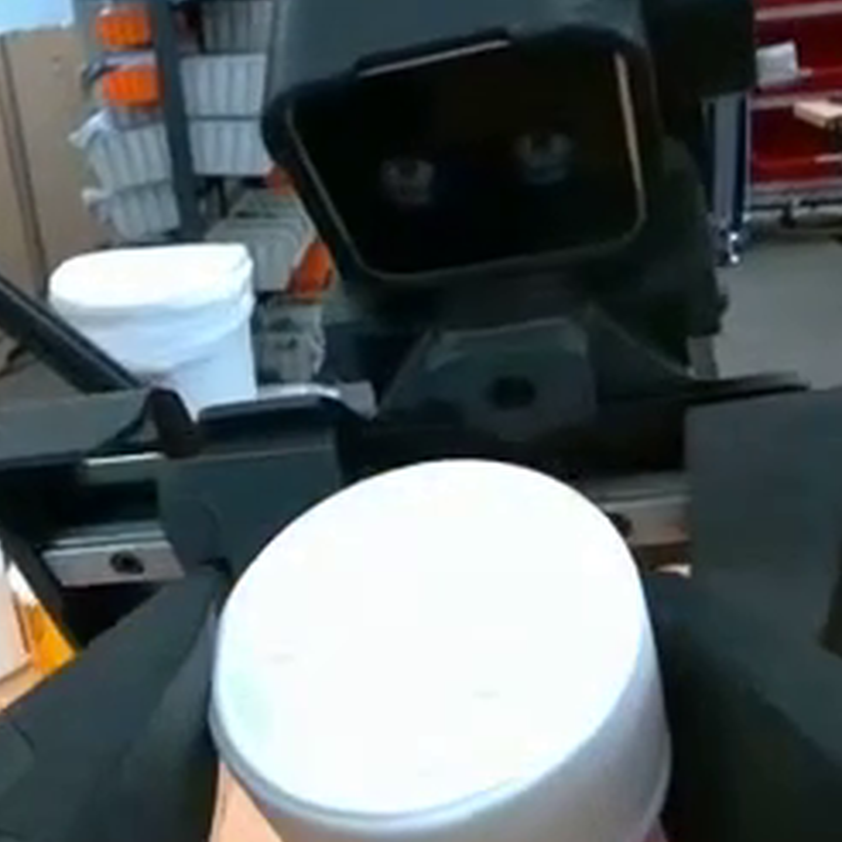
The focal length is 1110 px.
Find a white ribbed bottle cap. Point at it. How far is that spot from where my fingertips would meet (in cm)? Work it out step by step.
Where the fingertips would meet: pixel (420, 615), depth ≈ 10.9 cm
White ribbed bottle cap: pixel (432, 706), depth ≈ 8.5 cm
Forward = object depth − fingertip depth = 8.5 − 10.9 = -2.4 cm
Right of the fingertips ≈ -0.1 cm
Down from the fingertips ≈ 0.3 cm
Straight-line distance = √(forward² + right² + down²) = √((-2.4)² + (-0.1)² + 0.3²) = 2.4 cm
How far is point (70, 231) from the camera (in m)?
3.852
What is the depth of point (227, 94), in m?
2.528
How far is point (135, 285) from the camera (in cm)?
228.1
